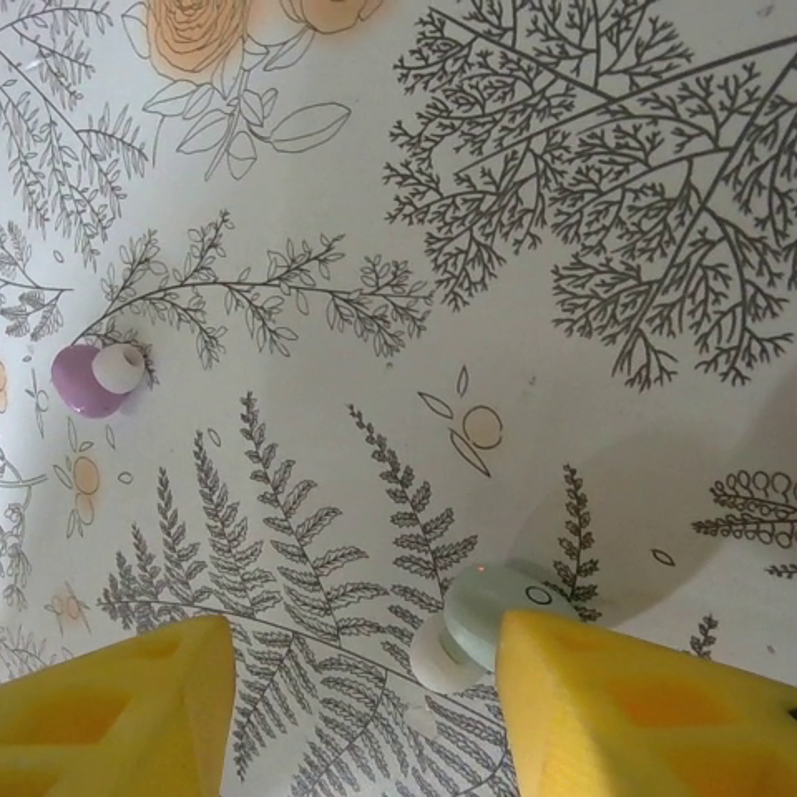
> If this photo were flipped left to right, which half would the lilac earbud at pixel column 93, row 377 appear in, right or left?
Right
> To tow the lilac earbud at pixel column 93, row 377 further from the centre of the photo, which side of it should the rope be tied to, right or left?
Left
